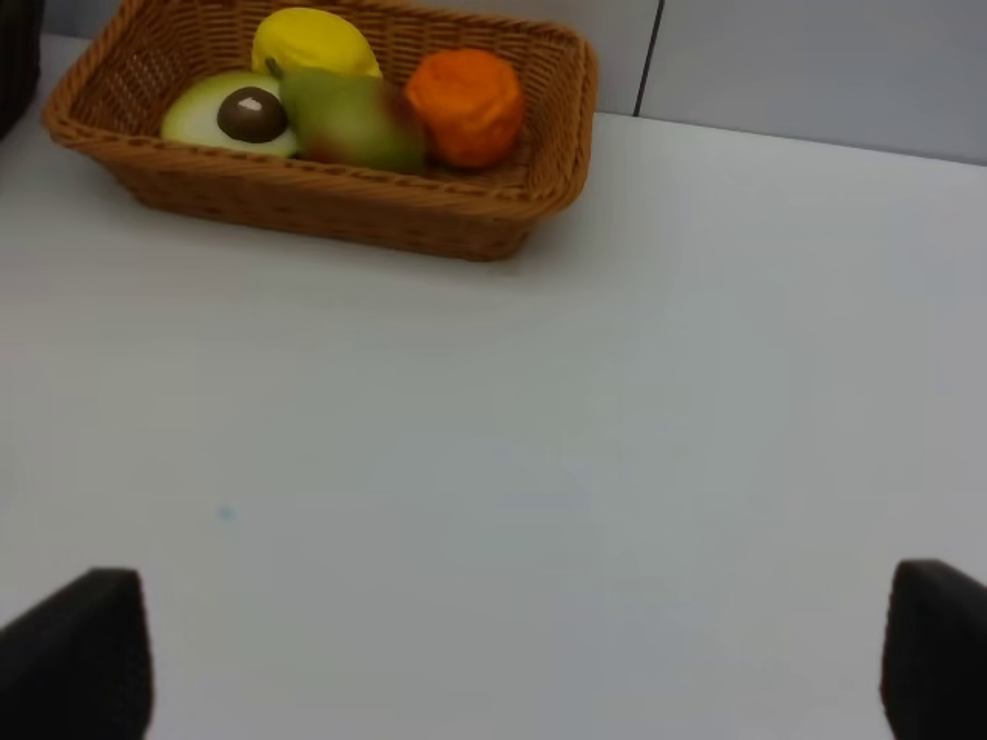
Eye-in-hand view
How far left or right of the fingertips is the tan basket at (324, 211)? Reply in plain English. The sideways correction needed to align the end effector with the tan basket is 97 mm to the left.
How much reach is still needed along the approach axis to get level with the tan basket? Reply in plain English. In the gripper's forward direction, the gap from the tips to the tan basket measures 418 mm.
